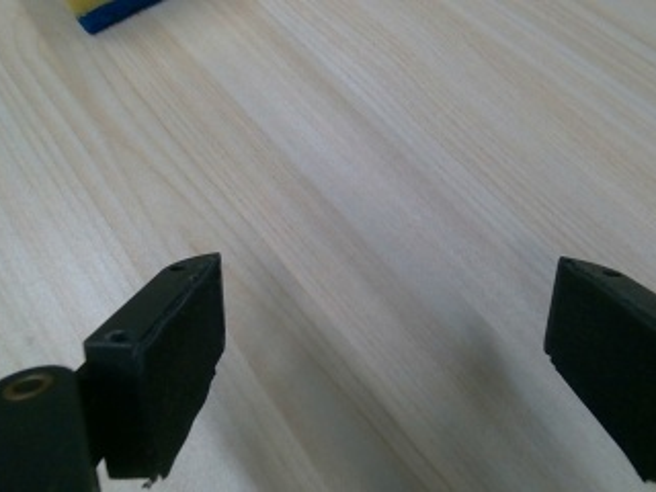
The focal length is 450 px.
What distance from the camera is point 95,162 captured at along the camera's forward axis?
0.14 metres

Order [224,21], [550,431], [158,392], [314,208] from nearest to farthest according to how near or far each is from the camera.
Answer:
[158,392]
[550,431]
[314,208]
[224,21]

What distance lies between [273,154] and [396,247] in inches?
1.92

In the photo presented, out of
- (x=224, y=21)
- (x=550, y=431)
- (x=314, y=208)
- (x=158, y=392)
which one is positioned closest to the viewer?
(x=158, y=392)

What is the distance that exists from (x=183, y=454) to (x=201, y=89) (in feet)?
0.37

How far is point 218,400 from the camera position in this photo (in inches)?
4.73

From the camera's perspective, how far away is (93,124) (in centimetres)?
14.9

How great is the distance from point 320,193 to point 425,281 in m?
0.04

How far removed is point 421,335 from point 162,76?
0.395ft

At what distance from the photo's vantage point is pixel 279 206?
0.14m

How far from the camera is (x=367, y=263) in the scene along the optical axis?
0.13 metres

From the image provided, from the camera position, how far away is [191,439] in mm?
117

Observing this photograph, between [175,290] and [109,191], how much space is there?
3.11 inches

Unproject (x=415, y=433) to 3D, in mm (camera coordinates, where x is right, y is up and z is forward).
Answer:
(23, -49, 115)

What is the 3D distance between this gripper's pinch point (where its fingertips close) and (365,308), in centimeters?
1.8

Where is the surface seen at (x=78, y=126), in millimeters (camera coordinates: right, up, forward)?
(-82, 40, 149)

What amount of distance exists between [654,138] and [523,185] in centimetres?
4.6

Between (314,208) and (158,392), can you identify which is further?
(314,208)

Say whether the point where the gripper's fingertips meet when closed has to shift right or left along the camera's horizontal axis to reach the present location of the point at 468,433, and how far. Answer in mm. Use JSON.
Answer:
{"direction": "right", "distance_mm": 24}

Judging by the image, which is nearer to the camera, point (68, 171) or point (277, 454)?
point (277, 454)

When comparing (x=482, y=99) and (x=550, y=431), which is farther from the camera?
(x=482, y=99)

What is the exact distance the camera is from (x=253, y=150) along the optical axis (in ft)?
0.47

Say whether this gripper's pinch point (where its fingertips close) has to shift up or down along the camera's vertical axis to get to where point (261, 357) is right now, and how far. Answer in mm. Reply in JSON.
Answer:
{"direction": "down", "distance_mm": 24}

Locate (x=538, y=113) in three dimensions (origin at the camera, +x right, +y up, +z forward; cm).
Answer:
(6.8, 4.3, 14.1)

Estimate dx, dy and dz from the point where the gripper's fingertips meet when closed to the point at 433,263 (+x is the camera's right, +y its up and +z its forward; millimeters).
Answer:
(18, 1, 16)

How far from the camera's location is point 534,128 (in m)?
0.14

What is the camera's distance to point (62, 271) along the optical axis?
13.3 centimetres
